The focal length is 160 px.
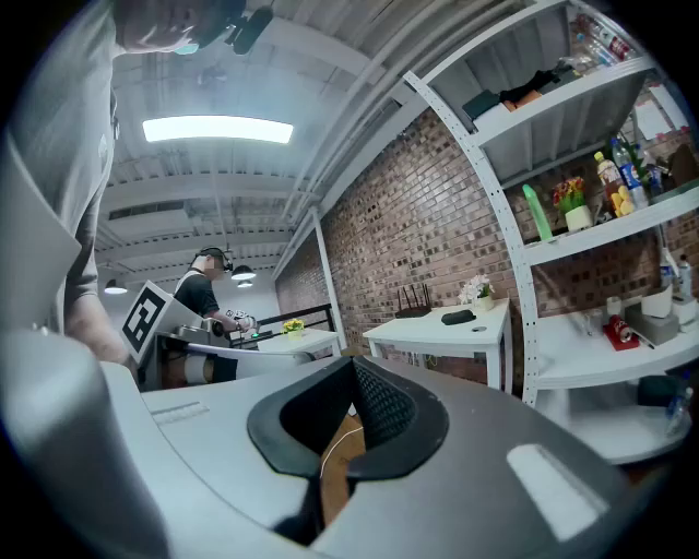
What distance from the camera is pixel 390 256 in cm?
158.0

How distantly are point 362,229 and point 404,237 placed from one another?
611 mm

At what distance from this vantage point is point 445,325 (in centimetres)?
76.6

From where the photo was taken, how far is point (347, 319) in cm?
238.7

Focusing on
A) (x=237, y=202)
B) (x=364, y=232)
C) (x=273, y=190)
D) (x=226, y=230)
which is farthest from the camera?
(x=226, y=230)

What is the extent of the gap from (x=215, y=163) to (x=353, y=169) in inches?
71.88

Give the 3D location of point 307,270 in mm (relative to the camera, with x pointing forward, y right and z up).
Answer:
(3472, -933, 112)

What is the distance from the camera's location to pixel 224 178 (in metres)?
1.73

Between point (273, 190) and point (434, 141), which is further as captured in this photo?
point (273, 190)

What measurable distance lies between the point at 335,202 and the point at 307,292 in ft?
6.97

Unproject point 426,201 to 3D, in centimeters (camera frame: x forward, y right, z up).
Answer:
(118.2, 60.3, 59.1)

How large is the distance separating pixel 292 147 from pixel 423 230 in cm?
192.5

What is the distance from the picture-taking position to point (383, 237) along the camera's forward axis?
161.5 cm

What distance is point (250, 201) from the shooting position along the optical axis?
2560mm

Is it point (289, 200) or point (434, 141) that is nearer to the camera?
point (434, 141)

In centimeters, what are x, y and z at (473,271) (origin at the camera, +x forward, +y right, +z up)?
(97.0, 83.4, 2.8)

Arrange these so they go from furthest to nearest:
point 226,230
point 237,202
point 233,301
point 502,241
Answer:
point 233,301 → point 226,230 → point 237,202 → point 502,241

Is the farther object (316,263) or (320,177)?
(316,263)

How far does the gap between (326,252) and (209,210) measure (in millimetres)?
2357

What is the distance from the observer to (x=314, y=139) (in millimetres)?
1694

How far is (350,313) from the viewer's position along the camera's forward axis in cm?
232.0

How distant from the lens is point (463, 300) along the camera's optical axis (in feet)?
2.70

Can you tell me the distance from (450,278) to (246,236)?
415.8cm
